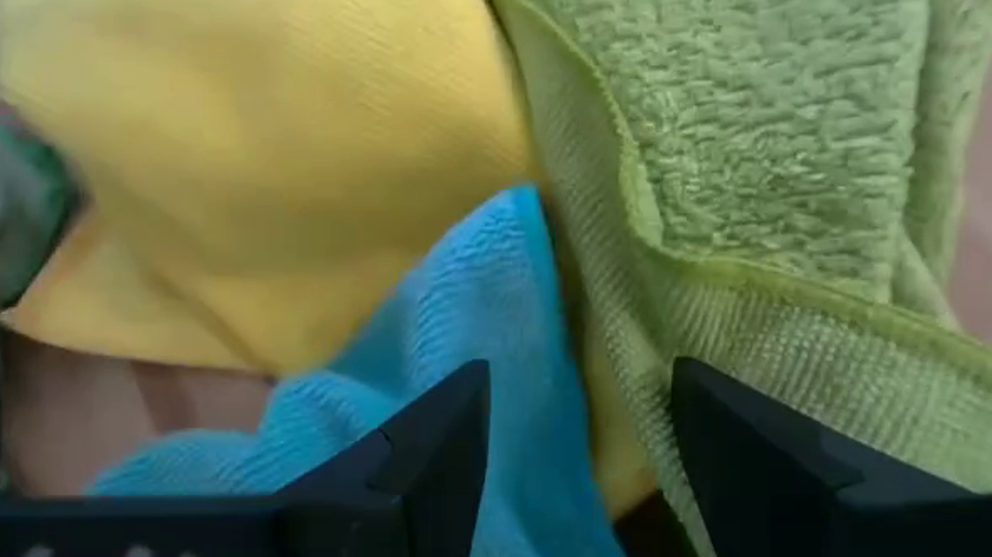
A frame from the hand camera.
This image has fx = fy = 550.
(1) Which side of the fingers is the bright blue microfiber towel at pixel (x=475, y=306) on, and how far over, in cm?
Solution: left by 2.3 centimetres
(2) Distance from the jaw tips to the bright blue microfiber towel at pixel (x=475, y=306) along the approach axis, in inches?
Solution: 0.4 inches
